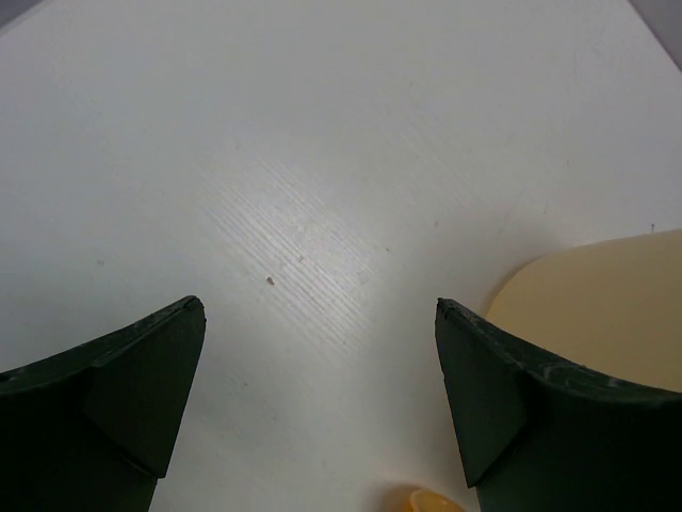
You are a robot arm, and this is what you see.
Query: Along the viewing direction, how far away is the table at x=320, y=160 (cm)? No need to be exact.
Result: Close to 34 cm.
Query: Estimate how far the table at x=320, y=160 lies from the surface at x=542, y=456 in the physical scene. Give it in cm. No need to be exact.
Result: 29 cm
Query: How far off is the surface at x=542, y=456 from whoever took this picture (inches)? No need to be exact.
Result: Approximately 3 in.
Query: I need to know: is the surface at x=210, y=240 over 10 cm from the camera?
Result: yes
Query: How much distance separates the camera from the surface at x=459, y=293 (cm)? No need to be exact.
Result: About 37 cm.
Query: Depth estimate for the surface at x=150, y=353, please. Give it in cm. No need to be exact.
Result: Depth: 11 cm.
